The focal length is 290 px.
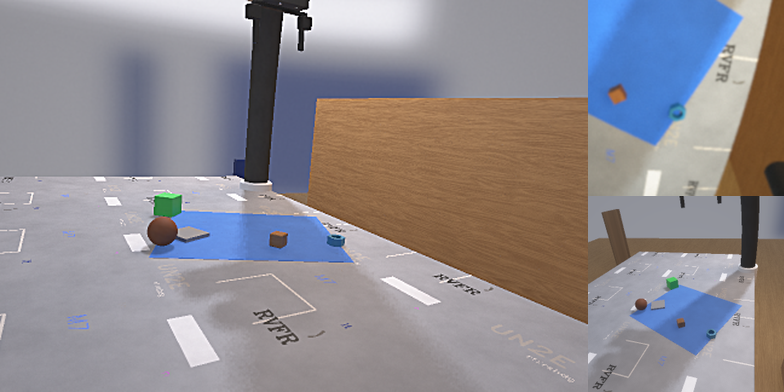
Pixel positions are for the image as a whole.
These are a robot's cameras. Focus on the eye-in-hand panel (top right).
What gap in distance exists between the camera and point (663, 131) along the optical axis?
0.491m

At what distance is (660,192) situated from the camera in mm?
561

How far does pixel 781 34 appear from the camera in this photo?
3.174ft

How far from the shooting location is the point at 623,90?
44.0cm

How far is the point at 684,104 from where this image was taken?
472 mm

